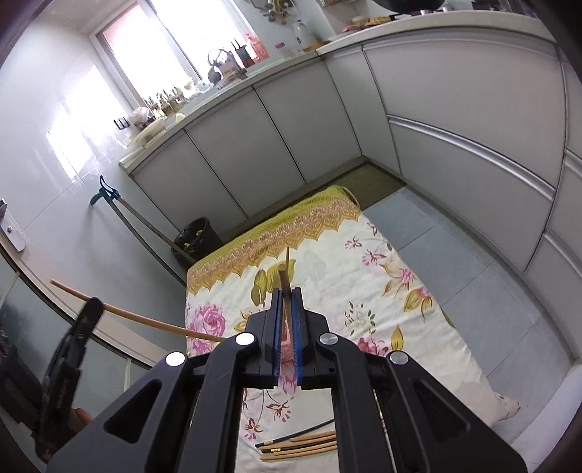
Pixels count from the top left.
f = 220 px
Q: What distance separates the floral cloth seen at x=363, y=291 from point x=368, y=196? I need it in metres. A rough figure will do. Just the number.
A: 0.80
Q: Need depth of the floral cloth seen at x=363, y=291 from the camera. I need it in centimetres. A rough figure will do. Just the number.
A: 44
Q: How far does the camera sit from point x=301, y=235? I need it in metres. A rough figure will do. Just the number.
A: 0.64
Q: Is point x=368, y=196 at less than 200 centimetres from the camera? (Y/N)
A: Y
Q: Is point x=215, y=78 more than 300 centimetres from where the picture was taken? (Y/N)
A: N
